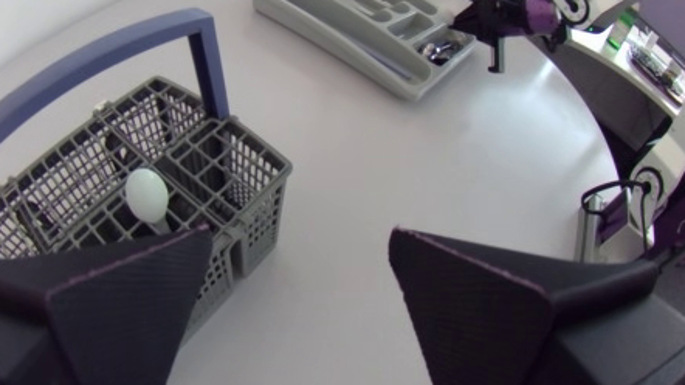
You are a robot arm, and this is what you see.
Verify: point <185, 309> has smaller depth from the camera than point <417, 0>.
Yes
Depth to point <408, 264>, please. Answer in cm.
~9.6 centimetres
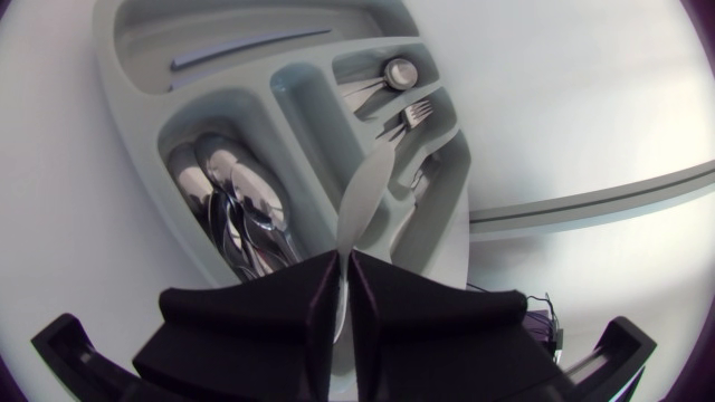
Verify: point <287, 85> has smaller depth from the camera than point <165, 101>.
No
Depth to point <245, 201>, please. Answer in cm.
~12.3 centimetres
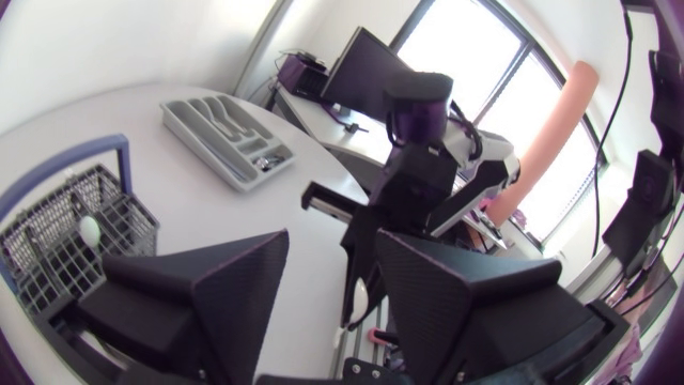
Verify: the grey drawer tray @ <188, 118> has smaller depth from the camera than point <139, 162>.
No
Depth to point <337, 352>, please. Answer in cm.
~32.7 centimetres
